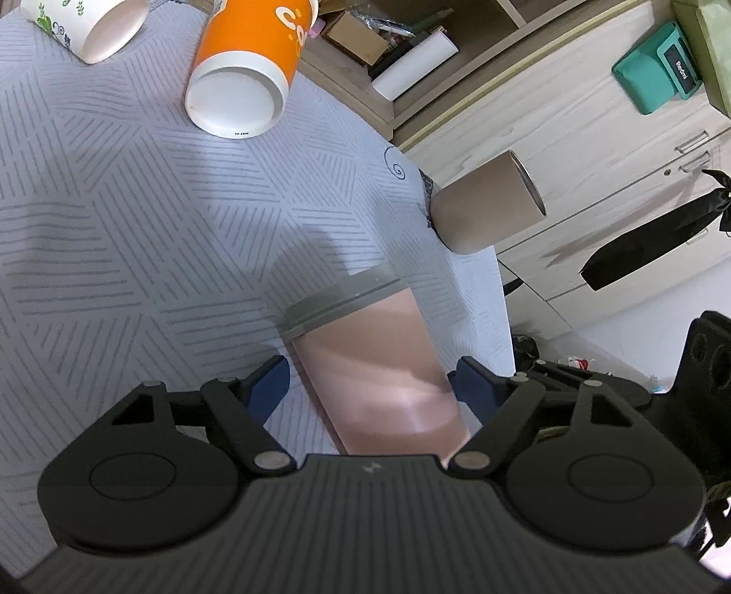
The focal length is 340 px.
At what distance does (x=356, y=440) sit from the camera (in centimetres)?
14.1

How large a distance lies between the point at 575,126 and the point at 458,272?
425mm

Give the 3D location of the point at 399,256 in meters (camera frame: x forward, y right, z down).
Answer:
(0.273, 0.024, -0.021)

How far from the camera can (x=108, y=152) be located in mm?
126

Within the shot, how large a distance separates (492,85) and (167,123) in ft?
1.65

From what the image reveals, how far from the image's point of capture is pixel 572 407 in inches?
3.11

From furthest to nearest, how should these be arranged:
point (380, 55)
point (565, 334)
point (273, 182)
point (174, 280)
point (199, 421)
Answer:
1. point (565, 334)
2. point (380, 55)
3. point (273, 182)
4. point (174, 280)
5. point (199, 421)

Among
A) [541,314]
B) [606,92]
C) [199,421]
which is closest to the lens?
[199,421]

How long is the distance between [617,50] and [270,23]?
1.816ft

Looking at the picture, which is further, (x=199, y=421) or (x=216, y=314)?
(x=216, y=314)

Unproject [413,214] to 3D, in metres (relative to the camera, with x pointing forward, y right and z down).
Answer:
(0.317, 0.042, -0.065)

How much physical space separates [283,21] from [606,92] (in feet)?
1.84

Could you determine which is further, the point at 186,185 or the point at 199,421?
the point at 186,185

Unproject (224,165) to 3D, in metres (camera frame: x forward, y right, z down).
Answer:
(0.179, -0.085, -0.069)

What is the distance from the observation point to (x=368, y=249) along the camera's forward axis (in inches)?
9.77

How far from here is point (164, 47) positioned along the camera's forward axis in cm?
16.7

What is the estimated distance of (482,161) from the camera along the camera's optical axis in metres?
0.59

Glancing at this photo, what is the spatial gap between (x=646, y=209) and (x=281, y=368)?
35.76 inches

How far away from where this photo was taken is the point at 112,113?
0.13 meters

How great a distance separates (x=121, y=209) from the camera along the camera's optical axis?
0.13 metres

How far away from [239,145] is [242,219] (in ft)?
0.18

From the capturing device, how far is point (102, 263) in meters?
0.11
